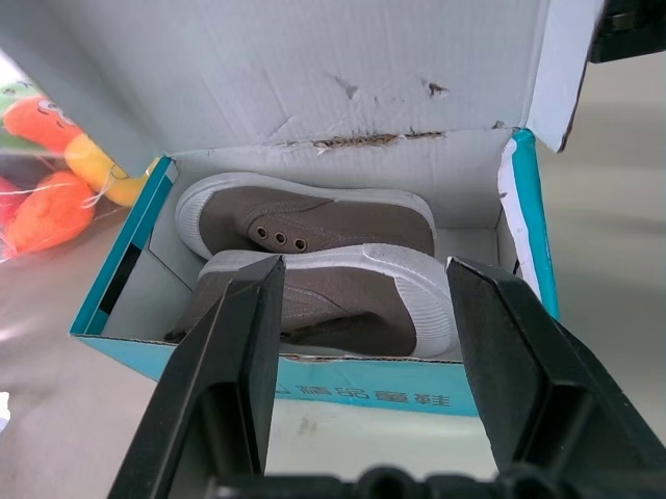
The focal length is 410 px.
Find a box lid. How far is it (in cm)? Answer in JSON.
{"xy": [158, 77], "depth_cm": 20.4}
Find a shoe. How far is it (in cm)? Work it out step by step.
Pixel: (253, 212)
Endpoints: (176, 216), (431, 212)
Size in the image = √((431 - 176)² + (216 - 212)²) = 255 px
Real size ≈ 15.2 cm
Depth = focal length × real size / size in the image = 410 × 15.2 / 255 = 24.4 cm
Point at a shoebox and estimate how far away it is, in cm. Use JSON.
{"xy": [424, 98], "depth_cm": 19.0}
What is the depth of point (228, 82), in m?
0.201
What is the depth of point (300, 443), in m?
0.217
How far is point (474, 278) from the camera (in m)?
0.086
